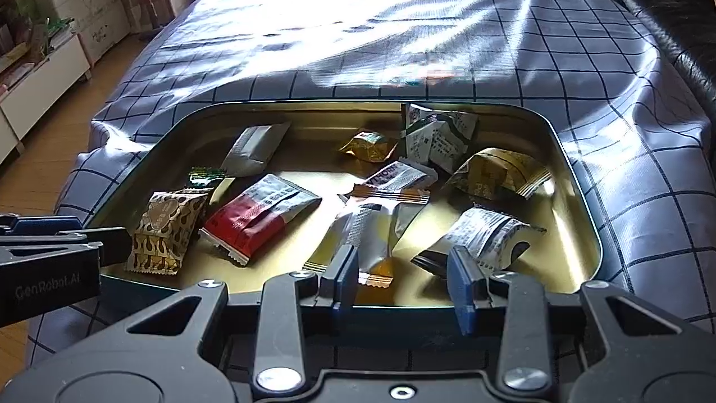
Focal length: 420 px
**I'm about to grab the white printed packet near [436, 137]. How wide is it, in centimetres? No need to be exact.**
5 centimetres.

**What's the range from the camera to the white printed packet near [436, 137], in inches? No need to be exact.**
12 inches.

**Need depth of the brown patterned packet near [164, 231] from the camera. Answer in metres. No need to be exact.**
0.23 metres.

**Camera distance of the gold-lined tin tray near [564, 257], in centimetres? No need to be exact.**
22 centimetres.

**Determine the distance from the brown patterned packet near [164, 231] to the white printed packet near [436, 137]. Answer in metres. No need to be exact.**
0.20 metres.

